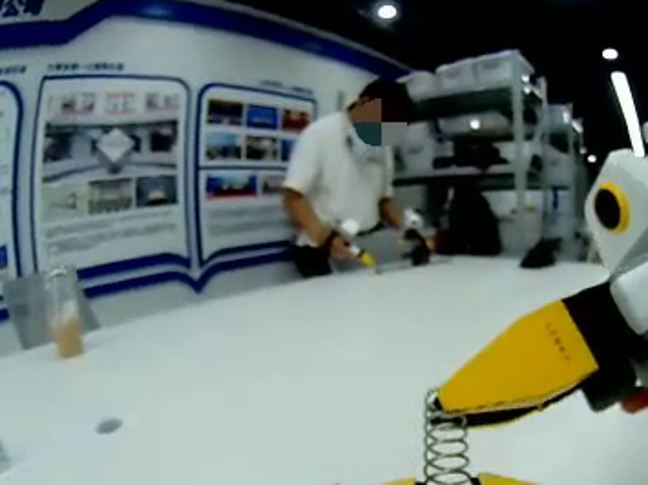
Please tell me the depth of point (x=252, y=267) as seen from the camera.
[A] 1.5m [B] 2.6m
[B] 2.6m
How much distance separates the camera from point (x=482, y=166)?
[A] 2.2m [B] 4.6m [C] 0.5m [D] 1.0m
[A] 2.2m
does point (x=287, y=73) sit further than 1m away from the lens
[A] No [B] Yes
[B] Yes
